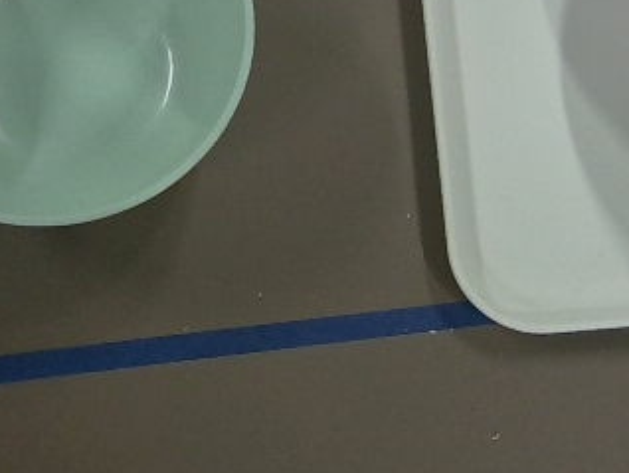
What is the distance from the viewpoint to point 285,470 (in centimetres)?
34.5

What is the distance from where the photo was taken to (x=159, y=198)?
352mm

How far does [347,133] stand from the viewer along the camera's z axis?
1.185 ft

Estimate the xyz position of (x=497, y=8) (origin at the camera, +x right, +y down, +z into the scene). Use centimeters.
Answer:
(7.5, -9.4, 37.1)

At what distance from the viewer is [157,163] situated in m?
0.32

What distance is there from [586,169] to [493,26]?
0.07 metres

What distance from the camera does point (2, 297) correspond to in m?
0.34

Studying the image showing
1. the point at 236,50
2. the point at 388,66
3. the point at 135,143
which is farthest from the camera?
the point at 388,66

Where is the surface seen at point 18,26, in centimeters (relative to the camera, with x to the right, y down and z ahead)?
(-11.1, -7.9, 34.3)

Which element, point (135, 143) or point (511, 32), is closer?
point (135, 143)

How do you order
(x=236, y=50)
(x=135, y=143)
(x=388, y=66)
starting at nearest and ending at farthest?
(x=236, y=50), (x=135, y=143), (x=388, y=66)

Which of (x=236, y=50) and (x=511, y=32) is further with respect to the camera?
(x=511, y=32)

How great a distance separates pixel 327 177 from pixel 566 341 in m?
0.11

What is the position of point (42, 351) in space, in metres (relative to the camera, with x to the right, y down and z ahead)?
(-0.100, 0.042, 0.342)

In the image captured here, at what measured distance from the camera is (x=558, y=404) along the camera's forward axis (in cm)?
35.6

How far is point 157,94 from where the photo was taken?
345 millimetres

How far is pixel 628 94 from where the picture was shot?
0.37m

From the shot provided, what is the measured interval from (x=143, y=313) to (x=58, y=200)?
0.195ft

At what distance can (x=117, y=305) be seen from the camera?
0.35 m

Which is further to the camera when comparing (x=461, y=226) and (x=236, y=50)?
(x=461, y=226)

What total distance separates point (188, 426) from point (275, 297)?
2.22 inches

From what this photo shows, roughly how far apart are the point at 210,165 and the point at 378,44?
0.275 ft

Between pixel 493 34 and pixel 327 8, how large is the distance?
0.07 m
